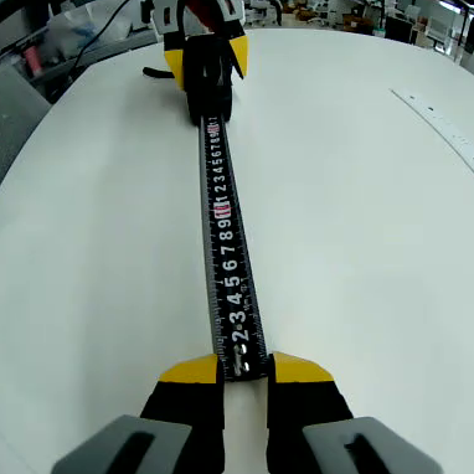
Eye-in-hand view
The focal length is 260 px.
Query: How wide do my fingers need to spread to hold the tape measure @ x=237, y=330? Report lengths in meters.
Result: A grasp on the tape measure @ x=237, y=330 requires a jaw opening of about 0.024 meters.
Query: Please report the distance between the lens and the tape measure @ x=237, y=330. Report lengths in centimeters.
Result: The tape measure @ x=237, y=330 is at a depth of 12.1 centimeters.
